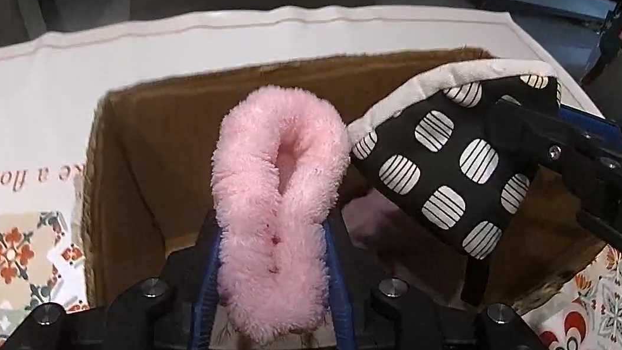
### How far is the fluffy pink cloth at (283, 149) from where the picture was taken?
12.3 cm

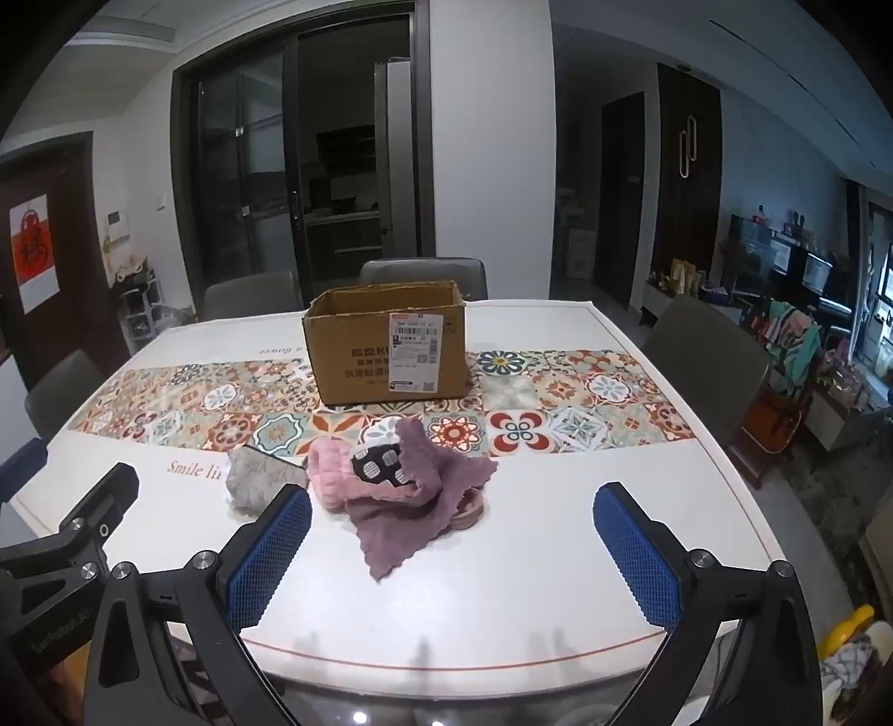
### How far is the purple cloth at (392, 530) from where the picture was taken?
32.3 cm

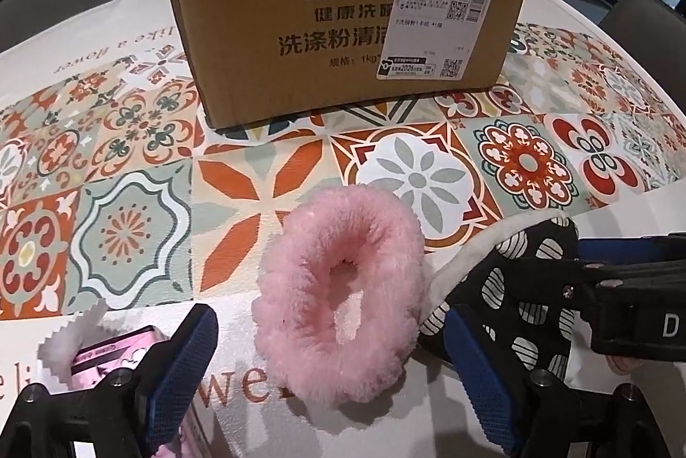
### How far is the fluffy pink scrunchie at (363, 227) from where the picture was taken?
13.0 cm

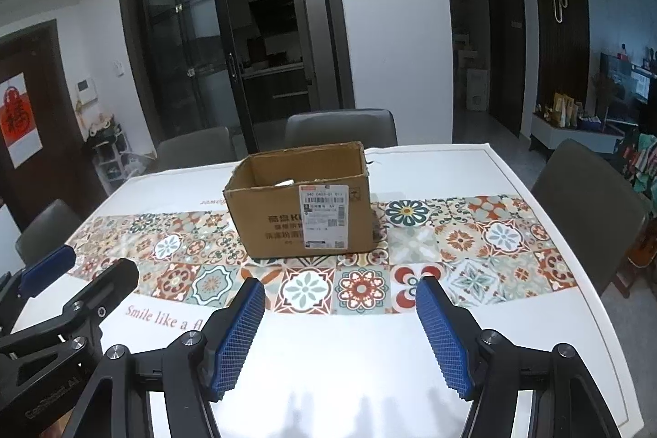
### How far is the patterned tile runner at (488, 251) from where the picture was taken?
44.0 cm

